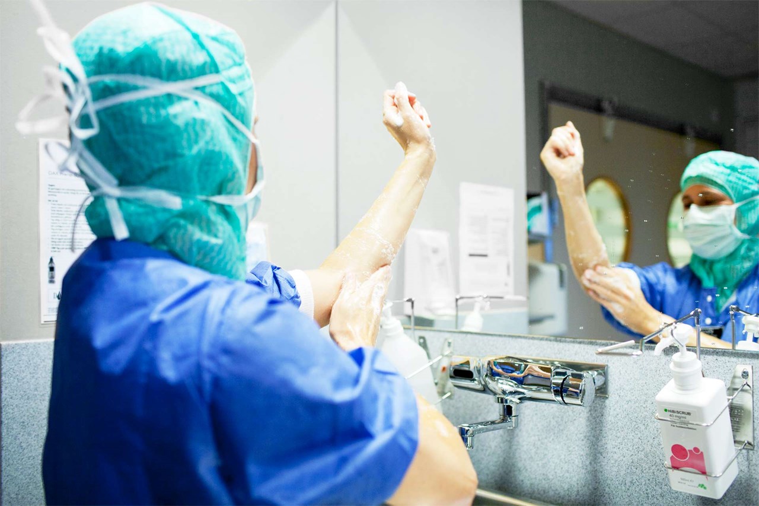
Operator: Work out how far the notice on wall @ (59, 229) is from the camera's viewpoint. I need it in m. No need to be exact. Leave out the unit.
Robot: 1.28
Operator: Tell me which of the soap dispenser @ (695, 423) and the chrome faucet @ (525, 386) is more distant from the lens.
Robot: chrome faucet
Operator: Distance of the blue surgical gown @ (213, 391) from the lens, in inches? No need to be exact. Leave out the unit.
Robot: 32
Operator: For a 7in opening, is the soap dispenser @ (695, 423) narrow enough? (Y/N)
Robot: Y
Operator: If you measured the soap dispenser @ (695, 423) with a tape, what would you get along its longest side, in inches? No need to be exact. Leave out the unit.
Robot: 9
